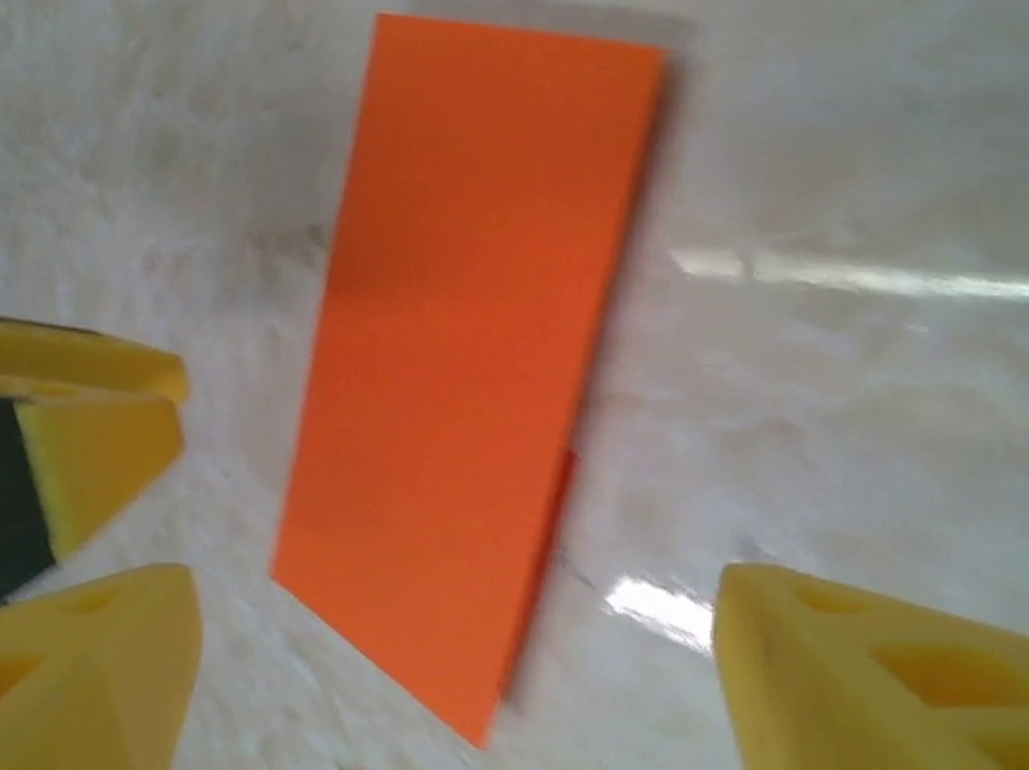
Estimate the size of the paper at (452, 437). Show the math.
Physical size ≈ 20.5 cm
Edge pixels: (404, 686), (536, 5)
Apparent size = √((536 - 404)² + (686 - 5)²) = 694 px
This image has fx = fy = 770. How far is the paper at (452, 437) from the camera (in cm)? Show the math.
Depth = focal length × physical size / apparent size = 770 × 20.5 / 694 = 22.7 cm
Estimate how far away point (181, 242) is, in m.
0.34
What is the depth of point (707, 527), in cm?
17.4
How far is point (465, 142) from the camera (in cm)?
21.0
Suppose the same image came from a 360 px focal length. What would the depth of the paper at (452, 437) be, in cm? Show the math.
Depth = focal length × physical size / apparent size = 360 × 20.5 / 694 = 10.6 cm
